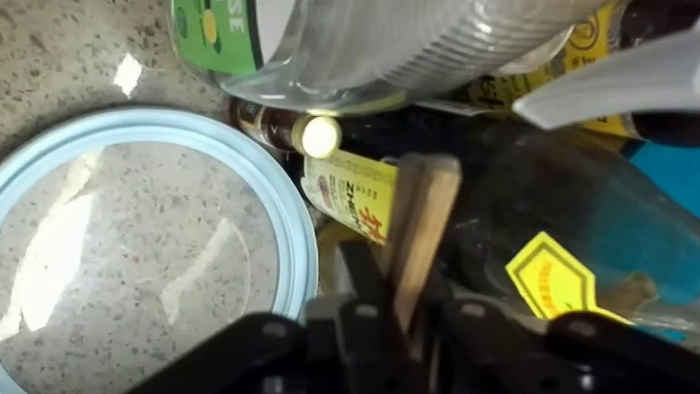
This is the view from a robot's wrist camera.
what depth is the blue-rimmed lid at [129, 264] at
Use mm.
Roughly 321 millimetres.
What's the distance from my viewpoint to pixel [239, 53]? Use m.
Roughly 0.231 metres.
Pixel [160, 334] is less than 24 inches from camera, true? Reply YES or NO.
YES.
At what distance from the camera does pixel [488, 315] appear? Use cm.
Roughly 13.4 centimetres.
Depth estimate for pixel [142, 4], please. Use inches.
Roughly 11.7 inches.
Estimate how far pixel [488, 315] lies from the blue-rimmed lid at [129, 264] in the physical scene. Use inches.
Roughly 9.2 inches.
